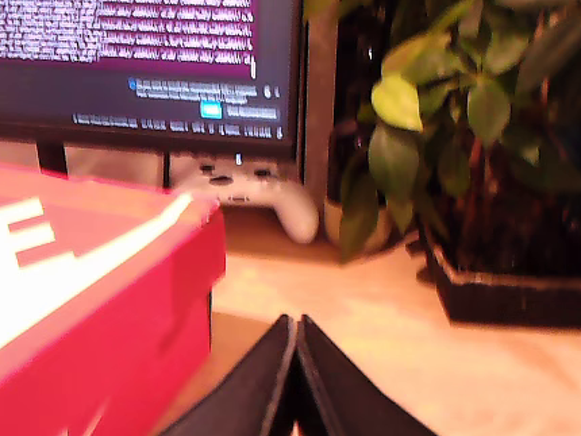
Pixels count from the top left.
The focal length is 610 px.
Which has the larger distance to the camera, the spot at pixel (x=137, y=388) or the spot at pixel (x=299, y=7)? Use a full sentence.
Answer:
Between the spot at pixel (x=137, y=388) and the spot at pixel (x=299, y=7), the more distant from the lens is the spot at pixel (x=299, y=7).
Which has the larger distance to the camera, the spot at pixel (x=88, y=172) or the spot at pixel (x=293, y=281)? Use a full sentence.
Answer:
Between the spot at pixel (x=88, y=172) and the spot at pixel (x=293, y=281), the more distant from the lens is the spot at pixel (x=88, y=172).
Which has the larger distance to the camera, the spot at pixel (x=374, y=234) or the spot at pixel (x=327, y=321)? Use a full sentence.
Answer:
Between the spot at pixel (x=374, y=234) and the spot at pixel (x=327, y=321), the more distant from the lens is the spot at pixel (x=374, y=234).
depth from camera for the spot at pixel (x=288, y=64)
Report lengths in meters. Use a full sentence.
Answer:
The z-distance from the camera to the spot at pixel (x=288, y=64) is 0.44m.
how far the spot at pixel (x=299, y=7) from the spot at pixel (x=88, y=172)
Report lengths in meters. Use a full sentence.
Answer:
The spot at pixel (x=299, y=7) and the spot at pixel (x=88, y=172) are 0.34m apart.
Determine the distance from the spot at pixel (x=374, y=234) to the spot at pixel (x=288, y=64). Report lengths in meters. Use a full sentence.
Answer:
Taking depth into account, the spot at pixel (x=374, y=234) and the spot at pixel (x=288, y=64) are 0.19m apart.
